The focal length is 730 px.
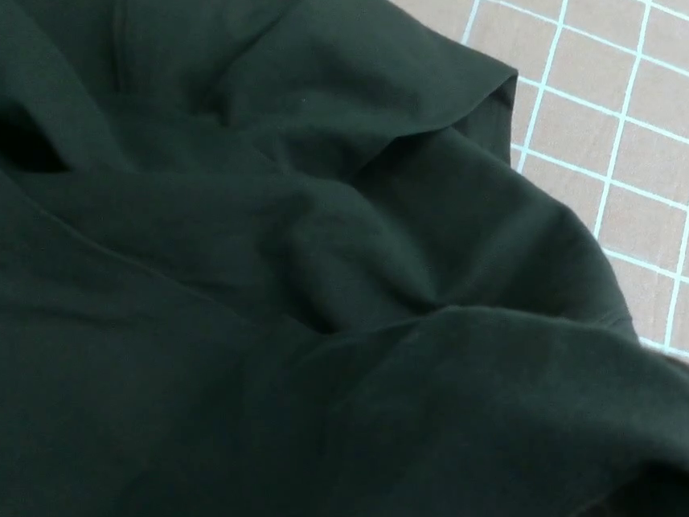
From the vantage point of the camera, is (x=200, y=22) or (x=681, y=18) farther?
(x=681, y=18)

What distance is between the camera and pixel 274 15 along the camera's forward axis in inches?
13.04

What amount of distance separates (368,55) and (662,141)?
18.5cm

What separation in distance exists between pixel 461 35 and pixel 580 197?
111 millimetres

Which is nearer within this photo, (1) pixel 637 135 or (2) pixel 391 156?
(2) pixel 391 156

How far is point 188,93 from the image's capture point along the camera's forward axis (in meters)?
0.327

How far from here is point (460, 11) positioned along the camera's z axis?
0.404 metres

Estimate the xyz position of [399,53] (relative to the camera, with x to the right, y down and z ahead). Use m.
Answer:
(0.025, -0.092, 0.330)

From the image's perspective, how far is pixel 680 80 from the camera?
1.352ft

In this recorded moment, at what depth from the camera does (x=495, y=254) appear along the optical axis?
0.297 m

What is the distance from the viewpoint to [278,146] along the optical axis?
31.0cm

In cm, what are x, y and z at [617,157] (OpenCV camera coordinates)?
(15.1, -5.6, 39.1)

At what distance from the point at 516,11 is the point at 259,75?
0.172 m

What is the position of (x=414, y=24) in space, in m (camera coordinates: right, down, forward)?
(0.033, -0.111, 0.346)

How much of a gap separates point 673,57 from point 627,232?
11.9 centimetres

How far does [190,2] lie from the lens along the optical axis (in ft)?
1.103

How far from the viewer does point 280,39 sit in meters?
0.321

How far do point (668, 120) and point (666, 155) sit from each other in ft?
0.074

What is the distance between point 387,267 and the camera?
0.960 ft

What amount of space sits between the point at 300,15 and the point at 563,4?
0.581 ft
